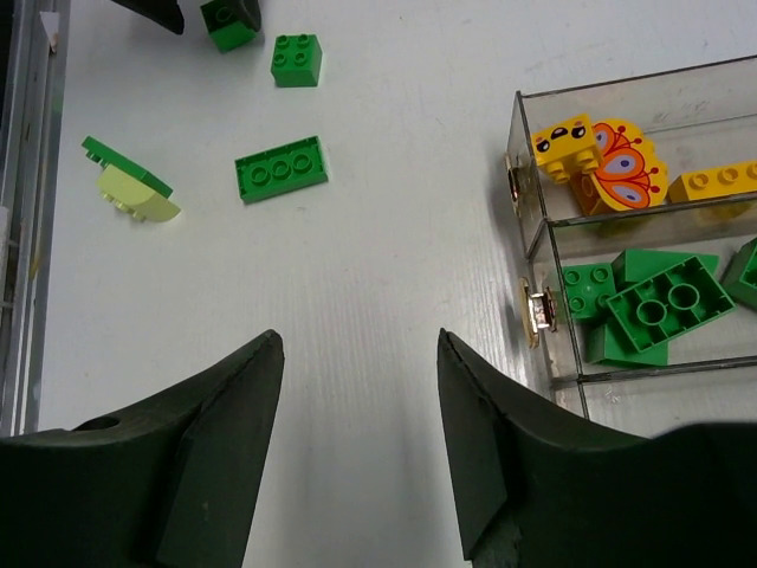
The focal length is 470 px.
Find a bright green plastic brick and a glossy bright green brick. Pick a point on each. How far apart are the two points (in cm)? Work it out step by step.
Bright green plastic brick: pixel (292, 166), depth ≈ 33.4 cm
Glossy bright green brick: pixel (296, 65), depth ≈ 34.0 cm
Gap across the image ≈ 7.6 cm
Depth gap = 34.0 − 33.4 = 0.6 cm
Total distance = √(gap across the image² + depth gap²) = √(7.6² + 0.6²) = 7.6 cm
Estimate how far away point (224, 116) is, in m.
0.36
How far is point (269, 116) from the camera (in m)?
0.36
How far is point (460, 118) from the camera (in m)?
0.33
